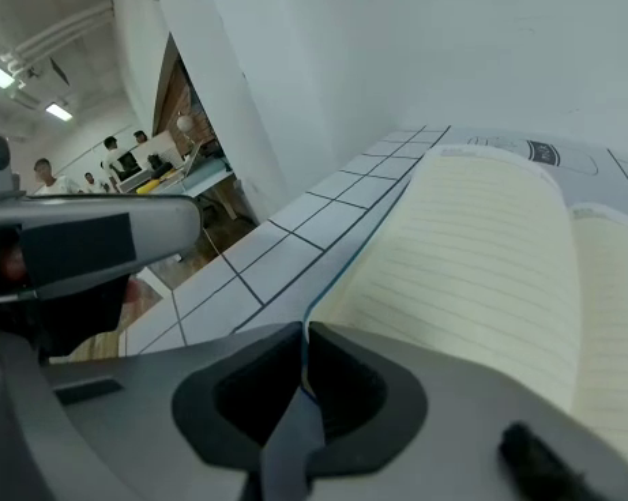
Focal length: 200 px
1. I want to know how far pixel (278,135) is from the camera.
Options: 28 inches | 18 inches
18 inches
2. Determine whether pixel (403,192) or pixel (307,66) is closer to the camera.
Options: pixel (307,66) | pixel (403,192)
pixel (403,192)
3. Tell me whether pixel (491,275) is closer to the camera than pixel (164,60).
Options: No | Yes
Yes
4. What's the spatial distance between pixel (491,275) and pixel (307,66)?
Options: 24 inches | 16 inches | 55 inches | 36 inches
24 inches
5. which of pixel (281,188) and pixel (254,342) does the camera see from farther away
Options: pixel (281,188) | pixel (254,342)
pixel (281,188)
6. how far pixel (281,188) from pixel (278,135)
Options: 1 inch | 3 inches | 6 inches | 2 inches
6 inches
